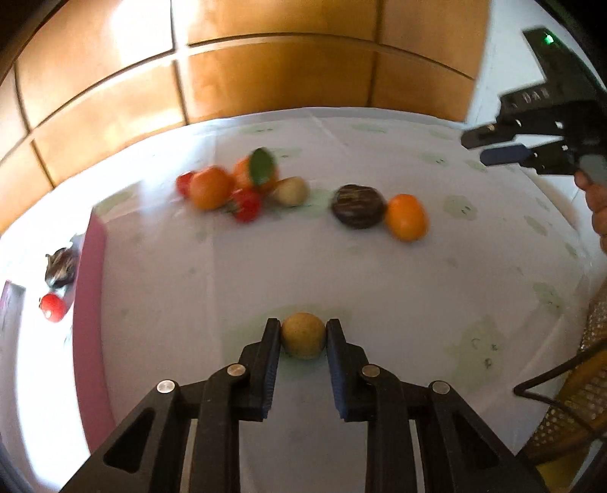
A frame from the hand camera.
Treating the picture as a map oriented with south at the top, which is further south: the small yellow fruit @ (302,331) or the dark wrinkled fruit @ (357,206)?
the dark wrinkled fruit
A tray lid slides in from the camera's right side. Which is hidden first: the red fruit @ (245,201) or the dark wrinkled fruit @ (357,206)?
the dark wrinkled fruit
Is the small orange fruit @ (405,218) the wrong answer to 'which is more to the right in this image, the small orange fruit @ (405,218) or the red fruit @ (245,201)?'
no
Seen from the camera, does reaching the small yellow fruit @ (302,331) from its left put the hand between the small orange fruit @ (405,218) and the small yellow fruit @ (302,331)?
no
